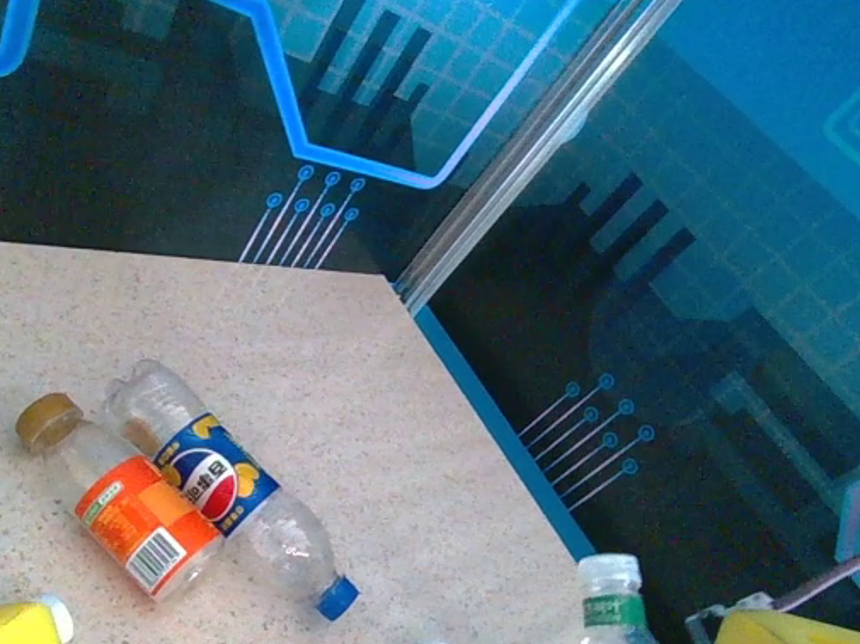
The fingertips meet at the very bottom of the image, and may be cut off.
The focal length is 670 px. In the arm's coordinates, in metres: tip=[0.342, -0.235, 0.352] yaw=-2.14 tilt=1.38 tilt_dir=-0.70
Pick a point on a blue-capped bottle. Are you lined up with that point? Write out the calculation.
Blue-capped bottle: pixel (280, 542)
Going straight down, the gripper lands: below the image
Offset right in the image ≈ 0.097 m
Offset up in the image ≈ 0.236 m
Image right, in the arm's axes = (cos(yaw), sin(yaw)) = (cos(-2.14), sin(-2.14)) = (-0.539, -0.842)
Image up, in the arm's axes = (-sin(yaw), cos(yaw)) = (0.842, -0.539)
Move = offset right · image right + offset up · image up = 0.097 · (-0.539, -0.842) + 0.236 · (0.842, -0.539) = (0.146, -0.209) m
Target = tip + move = (0.342, -0.235) + (0.146, -0.209) = (0.488, -0.444) m
Distance to move = √(0.146² + (-0.209)²) = 0.255 m
Lined up (within 0.02 m)? 0.255 ≥ 0.02, so no
